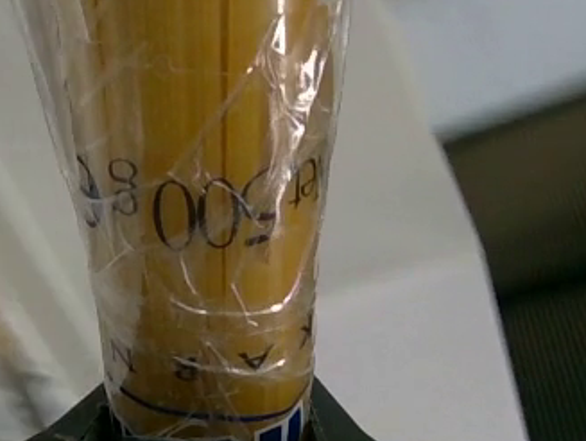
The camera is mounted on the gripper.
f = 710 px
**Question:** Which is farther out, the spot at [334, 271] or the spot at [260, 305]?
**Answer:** The spot at [334, 271]

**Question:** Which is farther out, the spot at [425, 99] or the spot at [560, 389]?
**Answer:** The spot at [560, 389]

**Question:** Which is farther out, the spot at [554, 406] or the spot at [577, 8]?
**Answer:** The spot at [554, 406]

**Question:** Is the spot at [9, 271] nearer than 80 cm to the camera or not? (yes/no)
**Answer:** Yes

